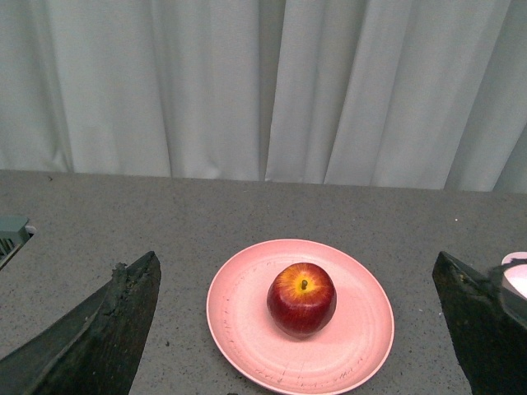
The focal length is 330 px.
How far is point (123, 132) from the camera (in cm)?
64.4
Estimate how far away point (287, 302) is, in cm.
35.3
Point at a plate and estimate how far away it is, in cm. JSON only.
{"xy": [330, 362], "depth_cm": 36.7}
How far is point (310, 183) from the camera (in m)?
0.710
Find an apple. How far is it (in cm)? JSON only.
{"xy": [302, 292], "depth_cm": 35.9}
